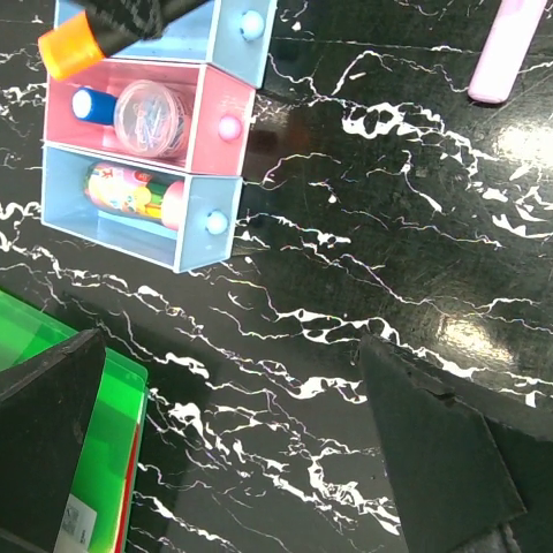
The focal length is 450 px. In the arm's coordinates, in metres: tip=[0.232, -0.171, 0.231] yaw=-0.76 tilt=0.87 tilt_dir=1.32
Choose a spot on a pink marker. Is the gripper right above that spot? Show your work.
Pink marker: pixel (517, 17)
Going straight down, the gripper lands at: (380, 272)
Gap right in the image ≈ 0.077 m
Gap up in the image ≈ 0.160 m
Image right, in the arm's axes = (cos(yaw), sin(yaw)) = (cos(-0.76), sin(-0.76)) = (0.725, -0.689)
Image up, in the arm's axes = (-sin(yaw), cos(yaw)) = (0.689, 0.725)
Move = gap right · image right + gap up · image up = 0.077 · (0.725, -0.689) + 0.160 · (0.689, 0.725) = (0.166, 0.063) m
New position = tip + move = (0.232, -0.171) + (0.166, 0.063) = (0.398, -0.108) m
Length of the move = √(0.166² + 0.063²) = 0.178 m
Lined up (within 0.02 m)? 0.178 ≥ 0.02, so no
